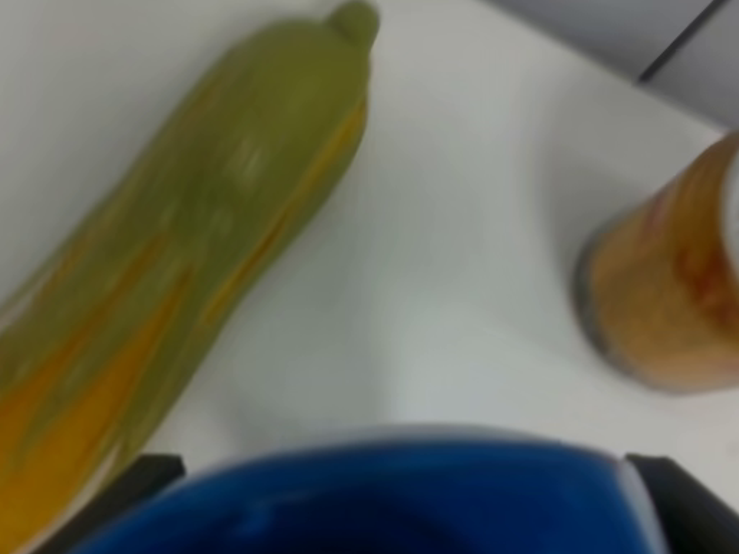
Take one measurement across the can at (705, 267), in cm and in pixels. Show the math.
True span ~ 6.4 cm
Edge pixels: (705, 151), (705, 389)
Span in pixels = 389 - 151 = 238 px
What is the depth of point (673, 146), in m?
0.28
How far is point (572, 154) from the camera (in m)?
0.28
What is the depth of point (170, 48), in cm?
26.8
